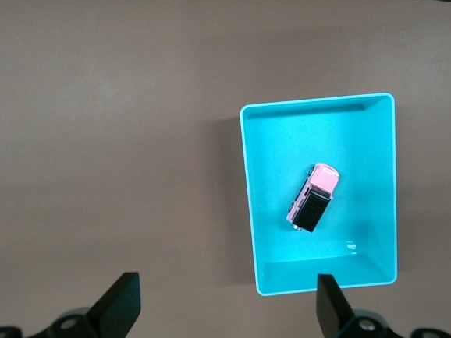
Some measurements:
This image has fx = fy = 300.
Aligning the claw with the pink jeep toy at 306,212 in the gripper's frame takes 4.5 inches to the right and 2.3 inches down.
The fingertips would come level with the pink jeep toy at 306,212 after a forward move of 14.8 inches.
